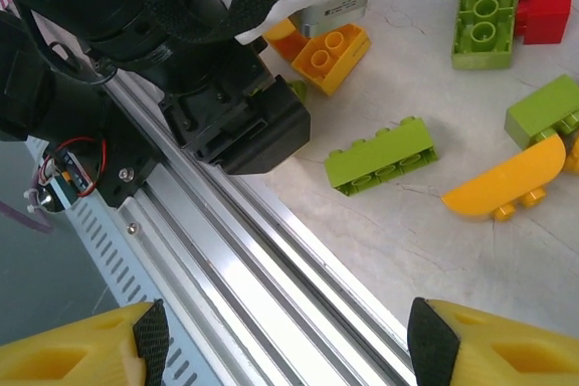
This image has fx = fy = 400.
> Which way, right or left in the camera view, would the green brick at (402,150) need to slide to close the horizontal gap with the curved yellow-orange plastic brick at (490,195)?
1) right
2) left
1) right
> Listing them left to right as the camera sees them, which should I name first, the curved yellow-orange plastic brick at (490,195) or the green brick at (402,150)?
1) the curved yellow-orange plastic brick
2) the green brick
2) the green brick
